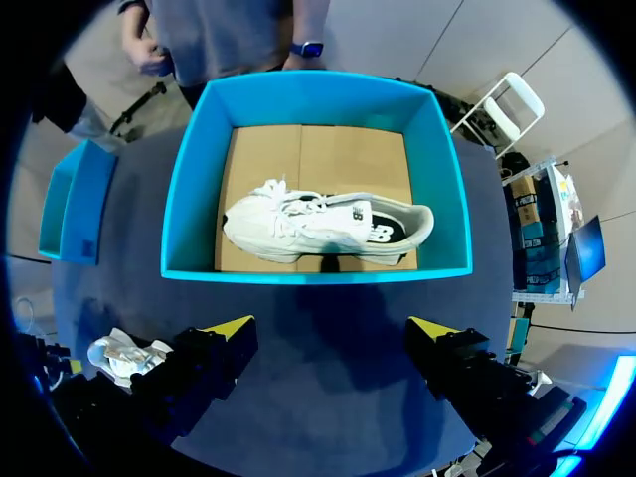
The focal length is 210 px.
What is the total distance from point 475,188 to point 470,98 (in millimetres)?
1897

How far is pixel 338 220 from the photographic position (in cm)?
24.5

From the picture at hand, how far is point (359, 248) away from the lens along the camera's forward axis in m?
0.254

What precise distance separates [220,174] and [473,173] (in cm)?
55.5

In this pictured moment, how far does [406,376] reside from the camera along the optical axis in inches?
12.92

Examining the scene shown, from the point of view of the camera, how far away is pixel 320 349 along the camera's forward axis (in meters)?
0.320

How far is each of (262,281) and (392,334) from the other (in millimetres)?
258

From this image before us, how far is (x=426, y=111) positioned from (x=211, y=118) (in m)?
0.357

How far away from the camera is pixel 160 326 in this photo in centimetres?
28.6

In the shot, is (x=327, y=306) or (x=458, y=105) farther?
(x=458, y=105)

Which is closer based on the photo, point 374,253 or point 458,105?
point 374,253

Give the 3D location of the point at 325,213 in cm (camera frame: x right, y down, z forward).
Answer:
(-0.8, -3.7, 24.9)

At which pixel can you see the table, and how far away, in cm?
[328,368], 31.7 cm

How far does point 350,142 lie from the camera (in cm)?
36.8

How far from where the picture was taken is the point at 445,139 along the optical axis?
0.247m

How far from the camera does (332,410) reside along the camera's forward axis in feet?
0.997

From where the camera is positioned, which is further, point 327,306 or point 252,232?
point 327,306

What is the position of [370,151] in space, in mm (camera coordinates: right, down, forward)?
(73, -179, 371)
